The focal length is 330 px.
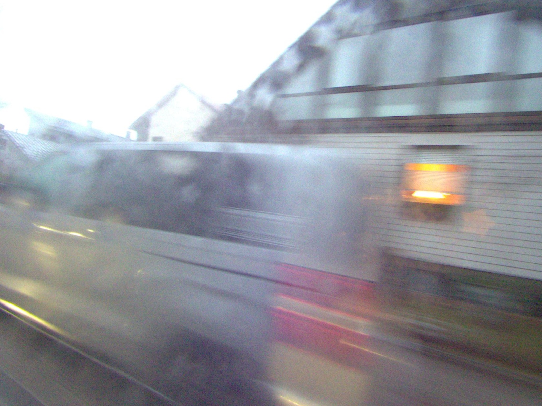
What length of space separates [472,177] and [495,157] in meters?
0.51

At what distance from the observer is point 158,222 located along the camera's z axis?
205cm

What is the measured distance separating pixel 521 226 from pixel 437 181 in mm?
1718

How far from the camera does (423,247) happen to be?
7101mm

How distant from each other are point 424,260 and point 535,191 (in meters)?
2.29

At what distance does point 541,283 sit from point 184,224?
22.5ft

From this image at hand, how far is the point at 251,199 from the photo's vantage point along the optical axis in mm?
1909

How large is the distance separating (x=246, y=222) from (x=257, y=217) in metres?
0.07

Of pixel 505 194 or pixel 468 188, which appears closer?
pixel 505 194

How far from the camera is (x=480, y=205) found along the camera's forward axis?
6676mm

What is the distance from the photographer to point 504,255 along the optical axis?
6.40m

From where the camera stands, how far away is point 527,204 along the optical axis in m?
6.32

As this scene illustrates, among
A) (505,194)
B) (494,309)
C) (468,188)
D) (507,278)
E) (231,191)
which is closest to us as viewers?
(231,191)

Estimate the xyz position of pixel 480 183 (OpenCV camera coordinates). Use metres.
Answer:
(4.13, -0.36, 6.71)

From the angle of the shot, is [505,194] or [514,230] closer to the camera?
[505,194]

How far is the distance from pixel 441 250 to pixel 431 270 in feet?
1.51

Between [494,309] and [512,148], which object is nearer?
[494,309]

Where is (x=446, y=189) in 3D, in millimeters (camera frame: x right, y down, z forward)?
(3735, -271, 7215)

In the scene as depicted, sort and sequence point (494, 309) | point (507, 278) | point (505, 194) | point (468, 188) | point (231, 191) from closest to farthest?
point (231, 191) → point (494, 309) → point (505, 194) → point (507, 278) → point (468, 188)

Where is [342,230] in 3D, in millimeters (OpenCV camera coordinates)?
(356, 135, 1691)

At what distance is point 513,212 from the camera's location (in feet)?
21.0

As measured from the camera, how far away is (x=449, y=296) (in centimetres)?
676

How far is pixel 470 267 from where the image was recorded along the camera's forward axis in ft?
21.7
